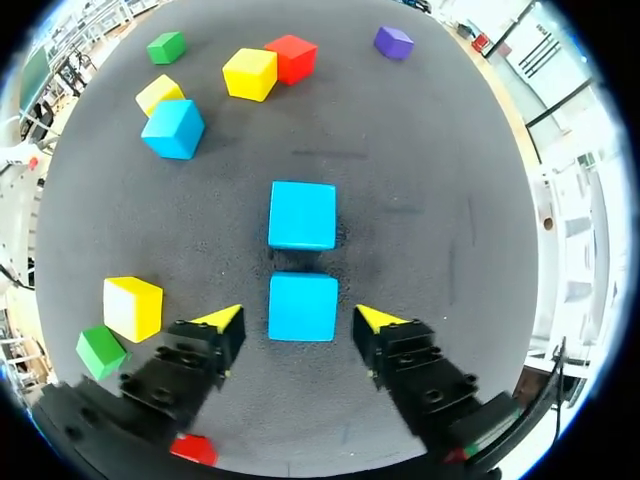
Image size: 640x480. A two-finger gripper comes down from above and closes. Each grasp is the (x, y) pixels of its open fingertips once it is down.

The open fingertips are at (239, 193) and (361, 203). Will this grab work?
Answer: Yes

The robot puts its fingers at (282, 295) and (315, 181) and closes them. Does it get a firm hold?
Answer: No

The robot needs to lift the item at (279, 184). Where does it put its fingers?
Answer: [[252, 221], [346, 225]]

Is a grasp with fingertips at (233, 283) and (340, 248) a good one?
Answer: No

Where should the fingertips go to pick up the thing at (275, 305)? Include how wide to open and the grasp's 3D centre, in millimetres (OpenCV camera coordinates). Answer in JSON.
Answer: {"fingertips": [[251, 300], [346, 301]], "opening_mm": 52, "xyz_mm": [-3, 38, 110]}

